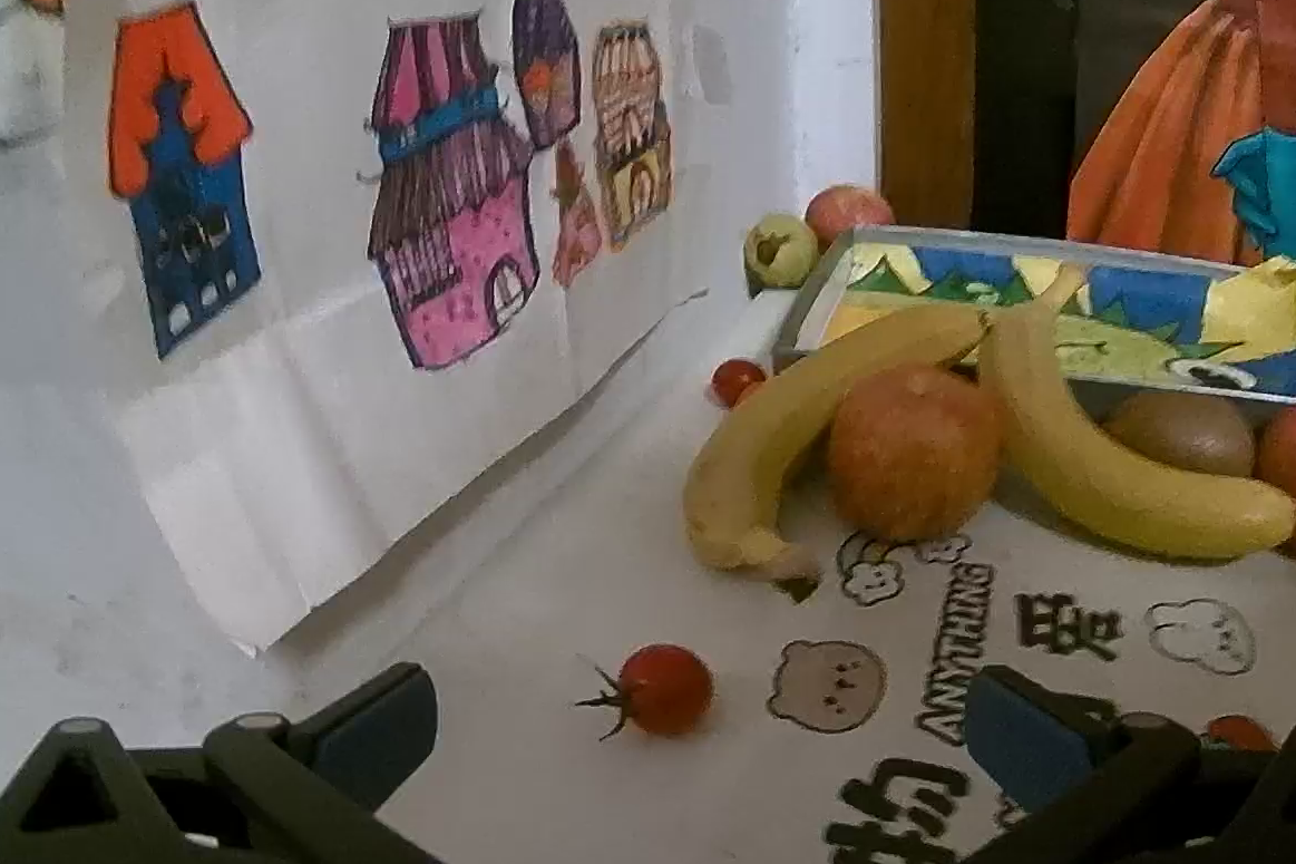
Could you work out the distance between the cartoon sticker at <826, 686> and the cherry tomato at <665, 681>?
5.2 cm

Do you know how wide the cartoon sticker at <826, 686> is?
3.3 cm

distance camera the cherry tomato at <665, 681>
21.5 cm

